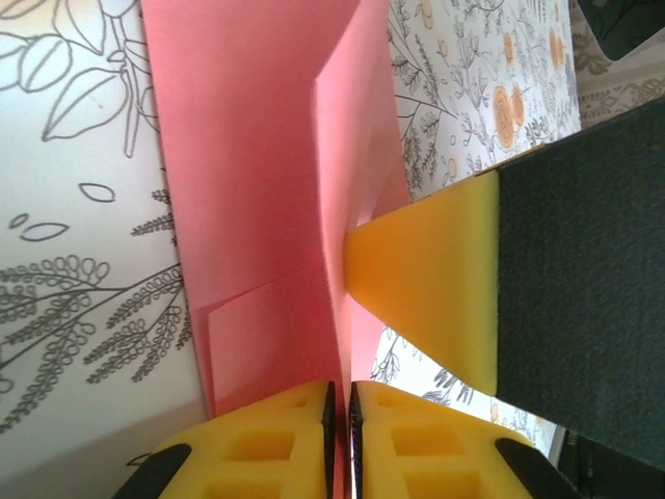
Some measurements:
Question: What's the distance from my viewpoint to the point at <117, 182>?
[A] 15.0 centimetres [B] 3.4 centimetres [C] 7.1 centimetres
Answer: [C]

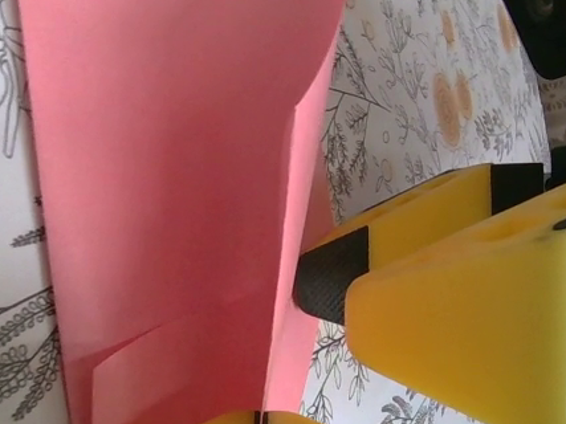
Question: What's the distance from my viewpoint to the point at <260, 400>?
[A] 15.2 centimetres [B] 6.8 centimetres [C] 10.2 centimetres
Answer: [C]

